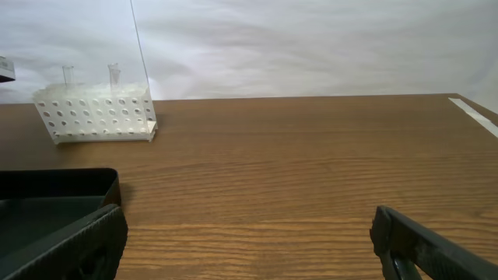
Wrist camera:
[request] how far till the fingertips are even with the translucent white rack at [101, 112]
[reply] 33.7 cm more.
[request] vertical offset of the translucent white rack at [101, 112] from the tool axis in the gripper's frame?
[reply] Go 9.0 cm down.
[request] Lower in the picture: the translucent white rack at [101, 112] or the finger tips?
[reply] In the picture, the finger tips appear lower than the translucent white rack at [101, 112].
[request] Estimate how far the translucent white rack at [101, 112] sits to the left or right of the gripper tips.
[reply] Maybe 26.2 cm to the left.
